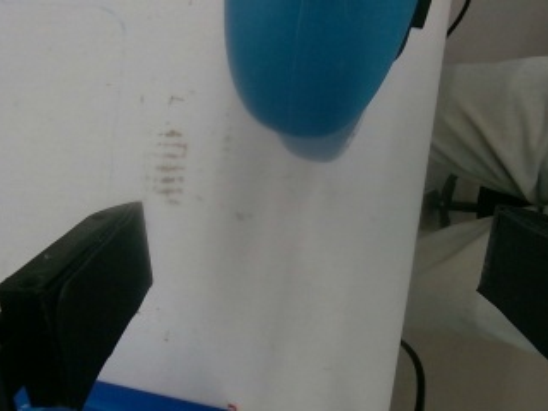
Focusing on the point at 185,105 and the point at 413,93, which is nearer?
the point at 413,93

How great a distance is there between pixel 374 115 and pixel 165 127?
198 mm

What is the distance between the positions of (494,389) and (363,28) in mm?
1120

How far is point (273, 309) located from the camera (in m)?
0.352

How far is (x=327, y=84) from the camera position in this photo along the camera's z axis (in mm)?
99

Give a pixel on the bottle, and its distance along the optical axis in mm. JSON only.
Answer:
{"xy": [317, 69], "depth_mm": 96}

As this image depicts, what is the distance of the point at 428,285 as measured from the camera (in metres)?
0.465

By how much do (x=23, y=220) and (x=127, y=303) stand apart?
0.379 m

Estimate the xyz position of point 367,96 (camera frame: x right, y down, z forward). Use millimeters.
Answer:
(27, -31, 106)

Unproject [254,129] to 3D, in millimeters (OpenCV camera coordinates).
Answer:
(-19, -72, 350)

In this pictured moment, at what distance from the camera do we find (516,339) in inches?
17.46

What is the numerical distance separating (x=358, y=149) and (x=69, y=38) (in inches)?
12.17

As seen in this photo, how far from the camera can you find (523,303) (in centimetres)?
8.0

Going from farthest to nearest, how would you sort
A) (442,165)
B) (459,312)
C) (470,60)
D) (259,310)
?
(470,60)
(442,165)
(459,312)
(259,310)

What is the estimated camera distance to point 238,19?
0.322ft

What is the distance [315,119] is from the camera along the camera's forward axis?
0.108 meters

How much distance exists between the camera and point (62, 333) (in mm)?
64

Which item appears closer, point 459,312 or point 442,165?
point 459,312
